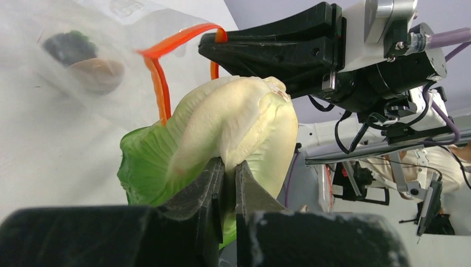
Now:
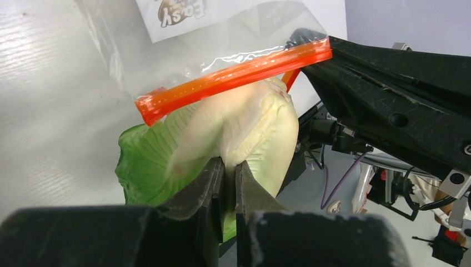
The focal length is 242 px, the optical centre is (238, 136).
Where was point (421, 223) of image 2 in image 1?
[400, 207]
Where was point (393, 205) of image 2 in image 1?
[366, 197]
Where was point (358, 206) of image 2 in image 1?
[326, 205]
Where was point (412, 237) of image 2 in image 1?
[399, 222]
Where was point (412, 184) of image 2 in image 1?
[370, 171]
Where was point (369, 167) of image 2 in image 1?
[323, 166]
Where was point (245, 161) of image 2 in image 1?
moved
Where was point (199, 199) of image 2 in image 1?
on the gripper
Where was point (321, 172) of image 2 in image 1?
hidden
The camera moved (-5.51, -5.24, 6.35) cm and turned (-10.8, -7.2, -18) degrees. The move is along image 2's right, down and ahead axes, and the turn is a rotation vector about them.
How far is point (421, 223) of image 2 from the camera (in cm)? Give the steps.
Same point in image 1: (400, 207)
Lens distortion: small
Corrected for the turn = (400, 207) rotated by (10.8, 7.2, 18) degrees = (412, 216)
Disparity in x = 412 - 421 = -9 px, too small to triangulate
Estimated depth ≈ 236.6 cm
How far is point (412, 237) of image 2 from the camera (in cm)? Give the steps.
Same point in image 1: (399, 222)
Lens distortion: small
Corrected for the turn = (399, 222) rotated by (10.8, 7.2, 18) degrees = (404, 229)
Disparity in x = 404 - 412 = -8 px, too small to triangulate
Estimated depth ≈ 242.7 cm
